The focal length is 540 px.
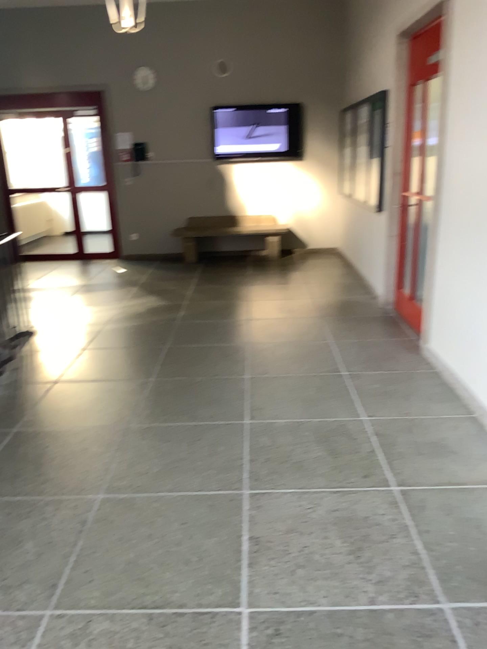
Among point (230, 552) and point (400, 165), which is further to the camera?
point (400, 165)

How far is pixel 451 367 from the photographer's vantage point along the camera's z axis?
11.6 ft

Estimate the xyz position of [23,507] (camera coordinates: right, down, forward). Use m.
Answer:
(-1.02, 0.85, 2.46)

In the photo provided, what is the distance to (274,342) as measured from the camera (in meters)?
4.40

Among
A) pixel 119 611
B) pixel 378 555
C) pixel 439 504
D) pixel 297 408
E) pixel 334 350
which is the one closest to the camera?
pixel 119 611

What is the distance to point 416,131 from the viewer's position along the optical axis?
447 centimetres

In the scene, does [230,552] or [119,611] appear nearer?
[119,611]

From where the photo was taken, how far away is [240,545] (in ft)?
7.09

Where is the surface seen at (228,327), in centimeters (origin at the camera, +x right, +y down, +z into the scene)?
(-14, 4, 478)

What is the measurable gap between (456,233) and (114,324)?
3.04 meters

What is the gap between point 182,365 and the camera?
4008 millimetres

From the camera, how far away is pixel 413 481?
2.52 meters

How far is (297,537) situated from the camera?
219cm

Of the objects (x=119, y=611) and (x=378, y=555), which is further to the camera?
(x=378, y=555)

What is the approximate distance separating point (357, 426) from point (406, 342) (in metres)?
1.53

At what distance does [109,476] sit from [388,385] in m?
1.89

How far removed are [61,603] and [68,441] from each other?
3.88 feet

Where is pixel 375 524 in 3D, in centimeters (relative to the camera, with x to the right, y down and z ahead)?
(55, 85, 225)

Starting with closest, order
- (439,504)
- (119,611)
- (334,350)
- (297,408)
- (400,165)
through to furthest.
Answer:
(119,611) < (439,504) < (297,408) < (334,350) < (400,165)

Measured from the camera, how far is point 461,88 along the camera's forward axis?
3.27 meters

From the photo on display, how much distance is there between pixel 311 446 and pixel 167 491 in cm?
81

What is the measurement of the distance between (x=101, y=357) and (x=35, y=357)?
55 cm

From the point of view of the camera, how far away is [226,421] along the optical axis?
3.17m
